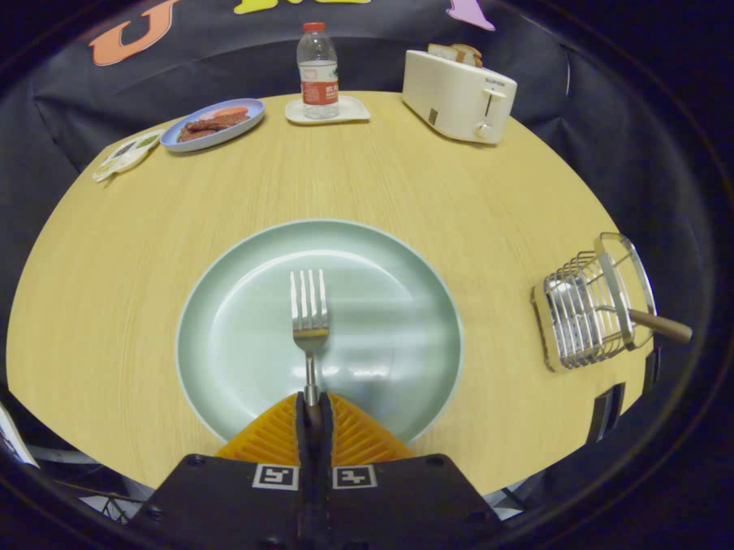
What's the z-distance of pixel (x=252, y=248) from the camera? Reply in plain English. Pixel (x=252, y=248) lies at roughly 0.187 m from the camera.
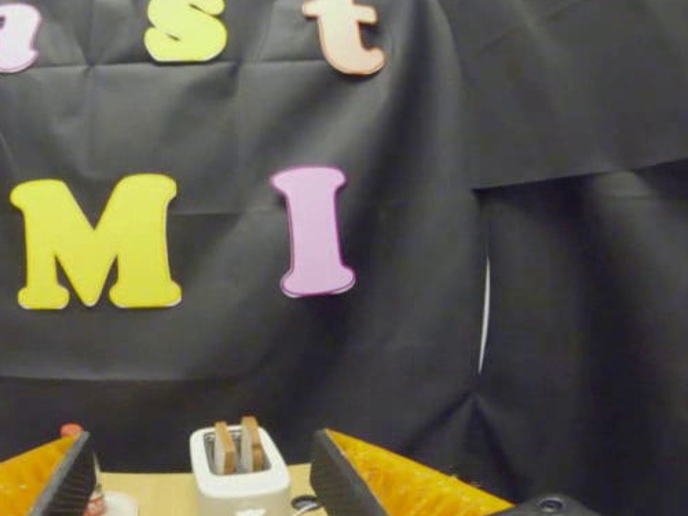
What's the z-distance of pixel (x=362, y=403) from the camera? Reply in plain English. Pixel (x=362, y=403) lies at roughly 0.926 m from the camera.
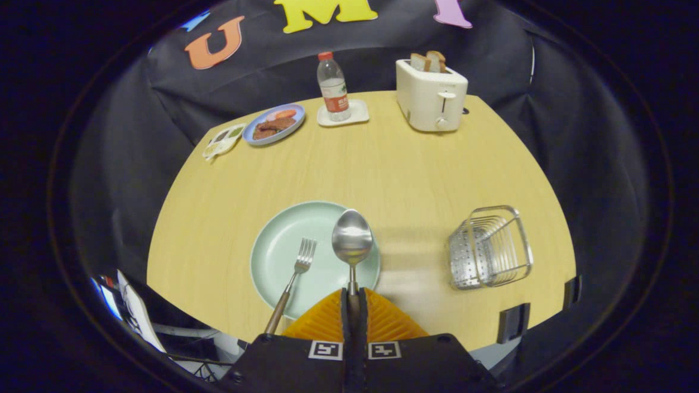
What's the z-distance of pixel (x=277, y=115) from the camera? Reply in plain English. Pixel (x=277, y=115) lies at roughly 0.530 m from the camera.
